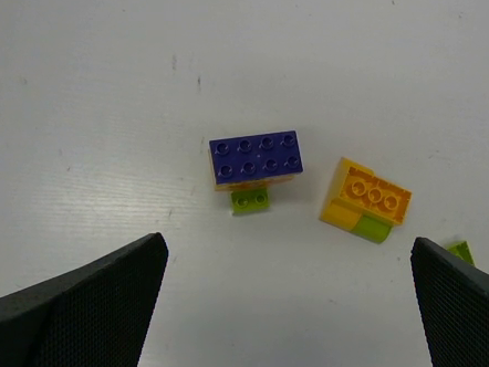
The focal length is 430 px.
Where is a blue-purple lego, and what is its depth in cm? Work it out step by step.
Position in the image: (250, 158)
Opposite edges: (213, 163), (299, 152)
Apparent size = √((299 - 213)² + (163 - 152)²) = 87 px
Real size ≈ 6.2 cm
Distance from the camera = focal length · real size / apparent size = 430 · 6.2 / 87 = 30.6 cm
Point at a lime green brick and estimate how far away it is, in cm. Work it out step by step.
Position in the image: (250, 200)
Opposite edges: (232, 203), (267, 198)
Apparent size = √((267 - 232)² + (203 - 198)²) = 35 px
Real size ≈ 3.0 cm
Distance from the camera = focal length · real size / apparent size = 430 · 3.0 / 35 = 36.9 cm
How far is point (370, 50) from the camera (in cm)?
43.8
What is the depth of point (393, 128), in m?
0.43
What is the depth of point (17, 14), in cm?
36.0
